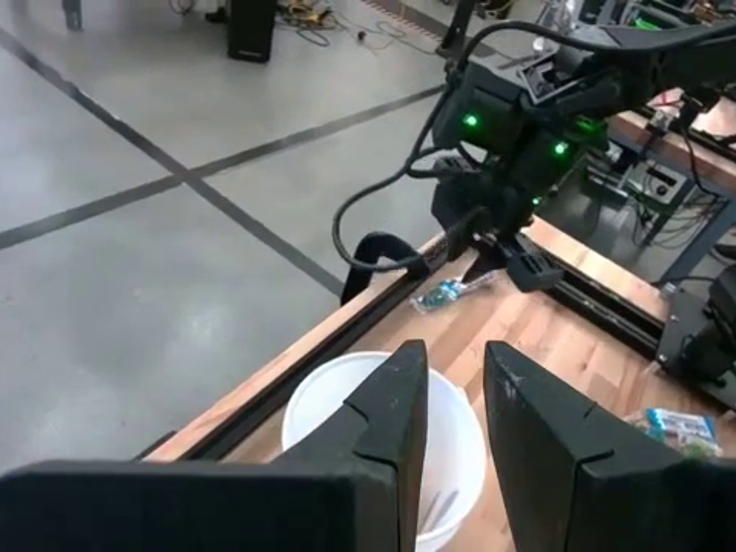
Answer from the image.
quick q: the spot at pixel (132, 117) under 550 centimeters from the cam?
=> Yes.
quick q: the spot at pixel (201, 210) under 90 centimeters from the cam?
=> No.
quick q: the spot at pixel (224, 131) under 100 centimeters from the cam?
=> No.
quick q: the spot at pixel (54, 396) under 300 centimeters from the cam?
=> Yes.
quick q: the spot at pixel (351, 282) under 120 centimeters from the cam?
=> Yes.
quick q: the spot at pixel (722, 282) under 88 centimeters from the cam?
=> Yes.
